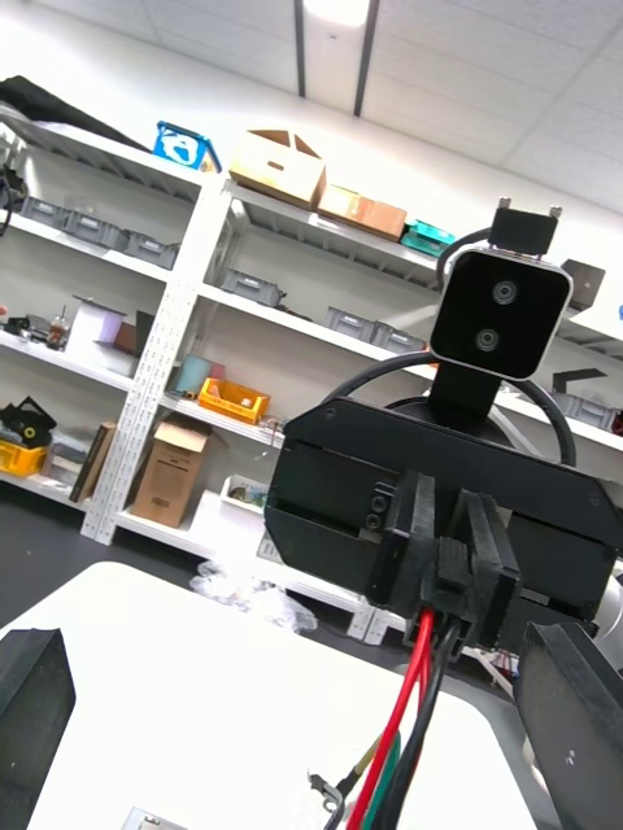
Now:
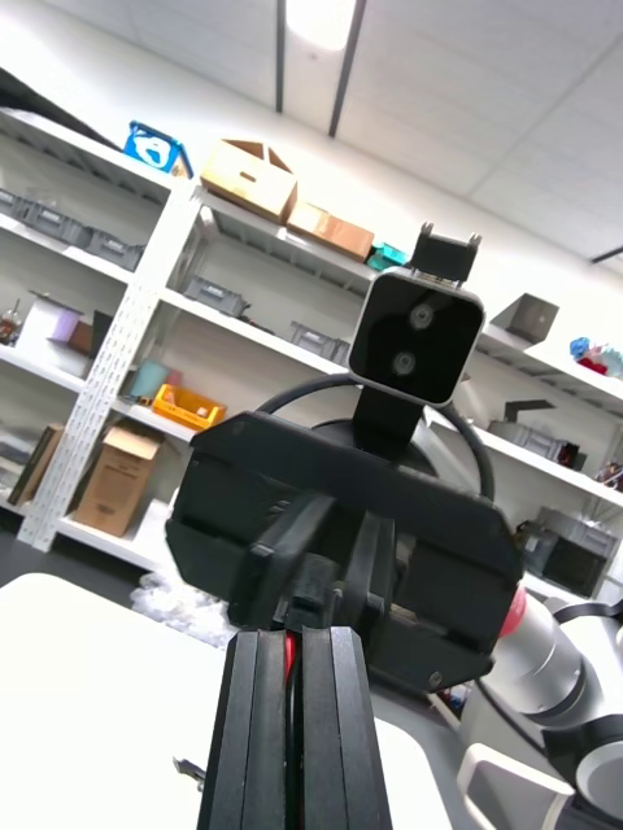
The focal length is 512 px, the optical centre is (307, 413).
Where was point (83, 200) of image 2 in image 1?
[118, 204]
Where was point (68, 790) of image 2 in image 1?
[155, 755]
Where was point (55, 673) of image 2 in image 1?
[132, 652]
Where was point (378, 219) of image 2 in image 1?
[409, 196]
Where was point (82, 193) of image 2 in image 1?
[116, 198]
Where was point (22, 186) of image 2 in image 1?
[60, 195]
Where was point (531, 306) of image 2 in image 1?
[576, 272]
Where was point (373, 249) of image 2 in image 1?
[406, 227]
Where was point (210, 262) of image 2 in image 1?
[244, 254]
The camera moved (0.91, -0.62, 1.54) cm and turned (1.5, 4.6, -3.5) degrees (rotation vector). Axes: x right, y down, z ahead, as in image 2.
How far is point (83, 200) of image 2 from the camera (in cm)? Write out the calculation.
Match in image 1: (118, 204)
Lens distortion: small
Corrected for the turn = (118, 204) rotated by (-1.5, -4.6, 3.5) degrees = (85, 200)
Parallax in x = 85 - 83 = 2 px, too small to triangulate
Estimated depth ≈ 242.4 cm
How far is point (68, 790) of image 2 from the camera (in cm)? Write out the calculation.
Match in image 1: (155, 755)
Lens distortion: too large to triangulate
Estimated depth ≈ 49.3 cm
